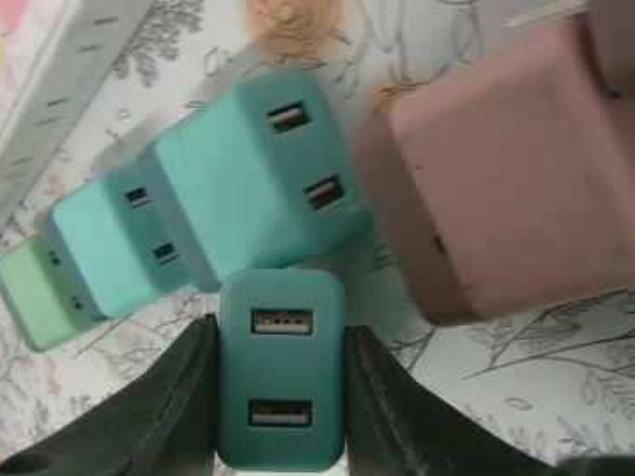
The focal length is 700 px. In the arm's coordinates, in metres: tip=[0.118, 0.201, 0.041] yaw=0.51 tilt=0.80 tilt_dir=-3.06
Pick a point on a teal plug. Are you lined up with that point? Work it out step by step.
Teal plug: at (105, 229)
Spot straight below the gripper: (377, 279)
Offset right in the image ≈ -0.076 m
Offset up in the image ≈ -0.005 m, after correcting for the viewing angle (in raw pixels, the point is above the landing spot)
Image right, in the arm's axes = (cos(yaw), sin(yaw)) = (cos(0.51), sin(0.51)) = (0.873, 0.488)
Image up, in the arm's axes = (-sin(yaw), cos(yaw)) = (-0.488, 0.873)
Move = offset right · image right + offset up · image up = -0.076 · (0.873, 0.488) + (-0.005) · (-0.488, 0.873) = (-0.064, -0.041) m
Target = tip + move = (0.118, 0.201) + (-0.064, -0.041) = (0.054, 0.160) m
Length of the move = √((-0.064)² + (-0.041)²) = 0.076 m
Lined up (within 0.02 m)? 0.076 ≥ 0.02, so no
